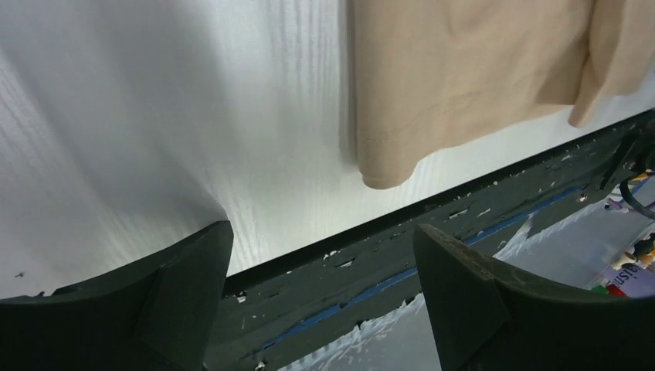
Question: I'd like to know the distance between the spot at <35, 117> and the spot at <436, 195>. (in cm)
Answer: Close to 20.5 cm.

Question: What is the distance between the camera and the spot at <453, 257>? (in cm)
Answer: I'd estimate 10.2 cm.

Question: Is the spot at <31, 42> in front of the spot at <436, 195>, as seen from the camera? Return a boolean.
Answer: true

